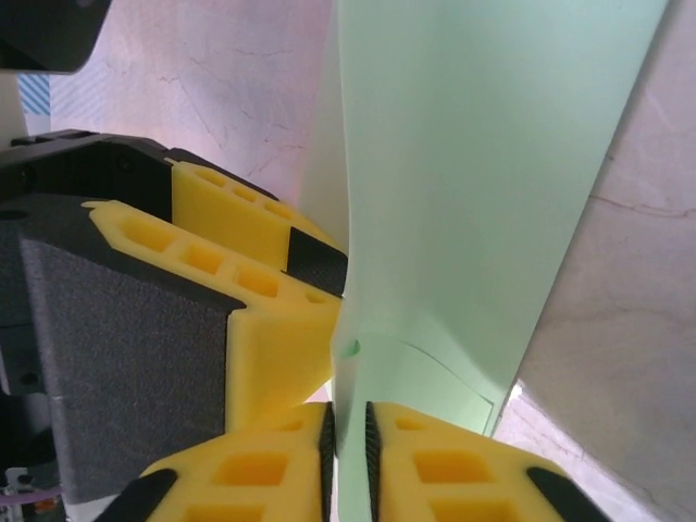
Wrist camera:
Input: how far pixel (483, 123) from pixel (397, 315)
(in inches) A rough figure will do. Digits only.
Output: 2
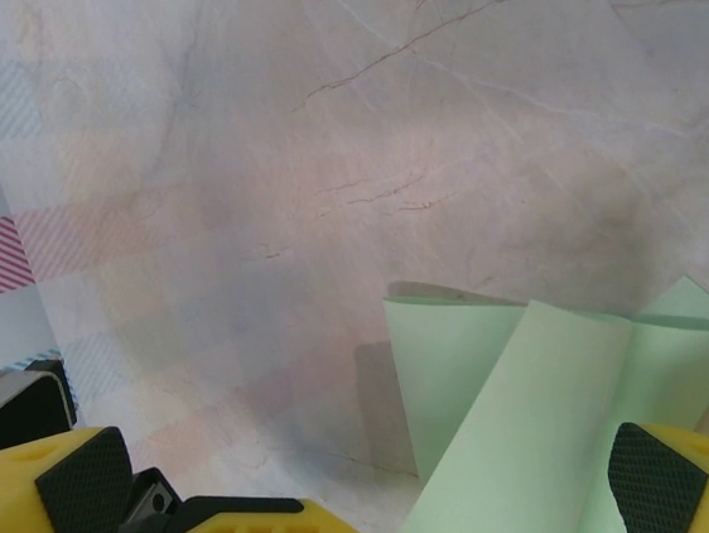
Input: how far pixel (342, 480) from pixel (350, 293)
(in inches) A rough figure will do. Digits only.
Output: 3
